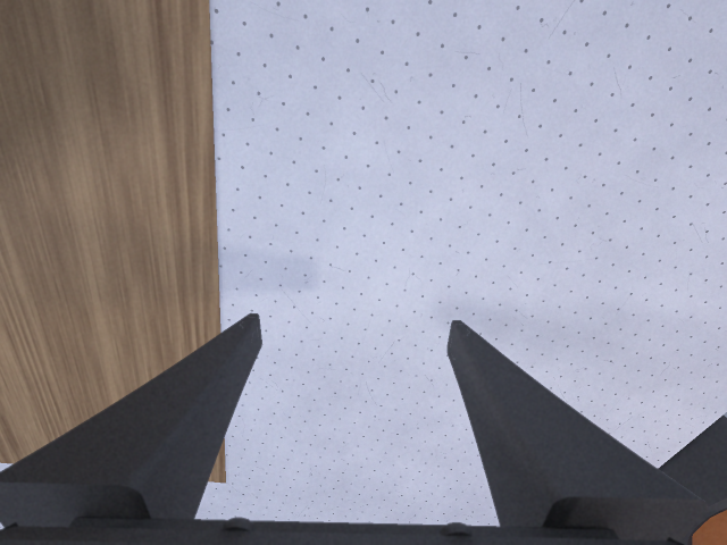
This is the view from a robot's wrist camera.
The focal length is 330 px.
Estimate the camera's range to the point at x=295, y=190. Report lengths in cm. 14.5 cm.
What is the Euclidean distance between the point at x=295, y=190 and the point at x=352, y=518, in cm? Straight line: 25.3 cm.
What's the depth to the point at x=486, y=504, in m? Depth: 0.249 m.
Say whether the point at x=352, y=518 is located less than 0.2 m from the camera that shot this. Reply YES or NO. NO
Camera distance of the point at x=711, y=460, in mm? I'd estimate 235 mm.
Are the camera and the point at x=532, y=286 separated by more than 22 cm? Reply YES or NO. NO
